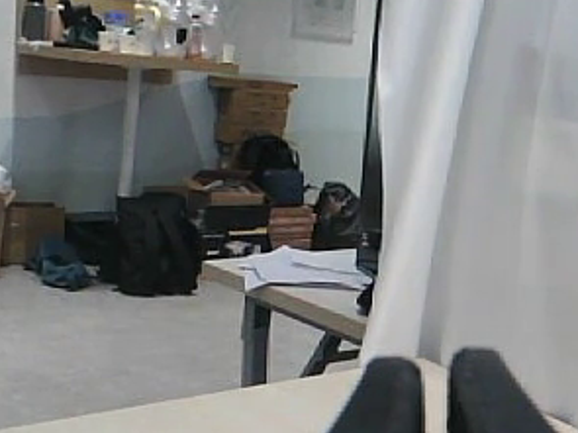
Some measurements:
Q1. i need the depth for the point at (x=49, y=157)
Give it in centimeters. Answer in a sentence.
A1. The distance between the lens and the point at (x=49, y=157) is 476.7 cm.

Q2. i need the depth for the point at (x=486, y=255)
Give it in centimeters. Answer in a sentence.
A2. The distance between the lens and the point at (x=486, y=255) is 102.3 cm.

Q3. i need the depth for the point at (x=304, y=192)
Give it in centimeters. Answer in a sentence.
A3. The distance between the lens and the point at (x=304, y=192) is 513.2 cm.

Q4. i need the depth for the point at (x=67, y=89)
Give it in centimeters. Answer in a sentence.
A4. The distance between the lens and the point at (x=67, y=89) is 472.3 cm.

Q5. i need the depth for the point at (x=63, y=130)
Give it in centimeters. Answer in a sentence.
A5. The distance between the lens and the point at (x=63, y=130) is 476.4 cm.

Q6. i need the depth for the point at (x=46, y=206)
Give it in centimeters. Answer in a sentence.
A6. The distance between the lens and the point at (x=46, y=206) is 477.9 cm.

